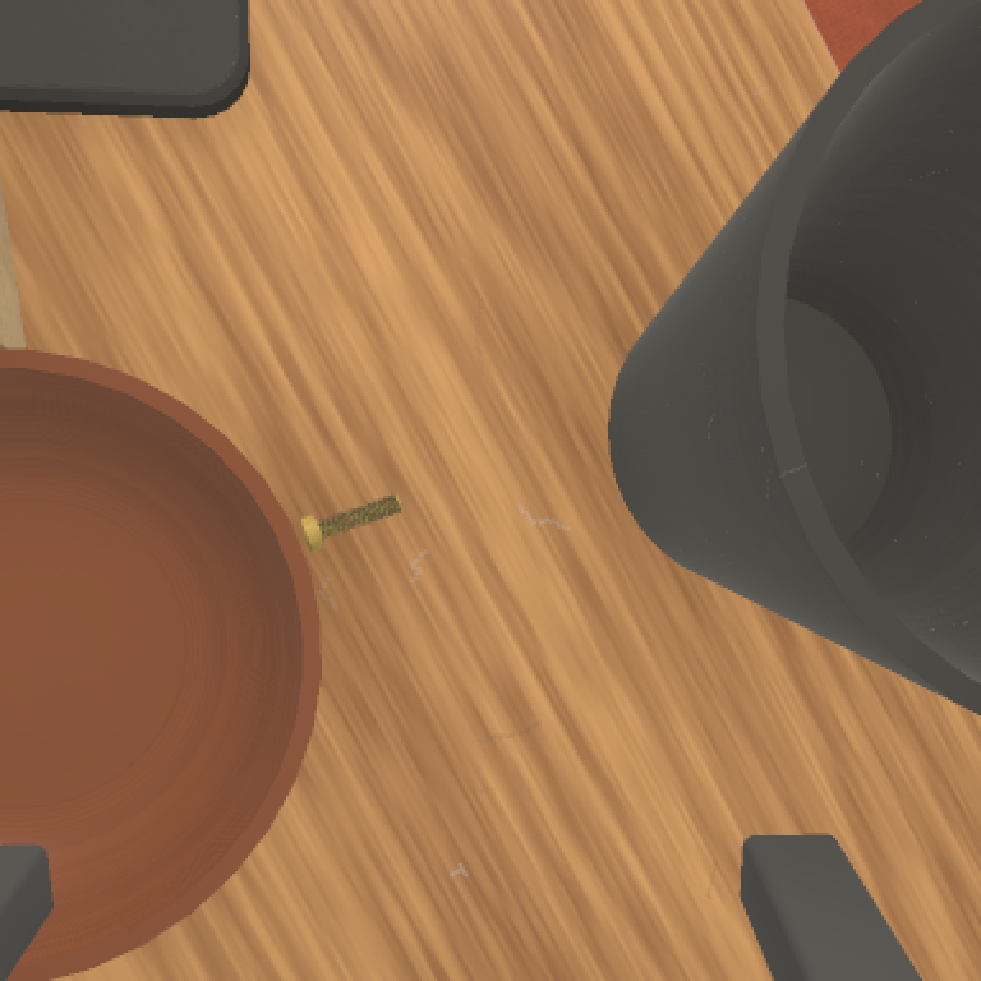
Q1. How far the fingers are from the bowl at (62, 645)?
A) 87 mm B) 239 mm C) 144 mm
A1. A) 87 mm

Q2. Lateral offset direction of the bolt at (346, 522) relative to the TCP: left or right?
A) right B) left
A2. B) left

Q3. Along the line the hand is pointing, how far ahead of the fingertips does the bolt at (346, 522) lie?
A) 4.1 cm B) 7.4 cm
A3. B) 7.4 cm

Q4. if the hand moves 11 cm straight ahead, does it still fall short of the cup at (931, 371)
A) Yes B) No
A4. B) No

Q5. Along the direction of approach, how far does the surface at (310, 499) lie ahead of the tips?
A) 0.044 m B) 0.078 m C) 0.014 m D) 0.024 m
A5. B) 0.078 m

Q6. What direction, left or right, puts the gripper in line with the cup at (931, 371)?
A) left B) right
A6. B) right

